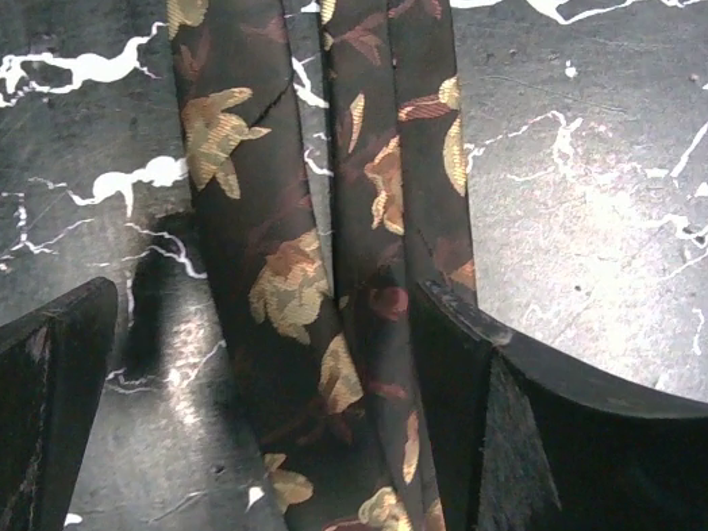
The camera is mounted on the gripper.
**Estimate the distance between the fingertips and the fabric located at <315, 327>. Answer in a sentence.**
Right now, the fabric located at <315, 327> is 2.2 cm from the gripper tips.

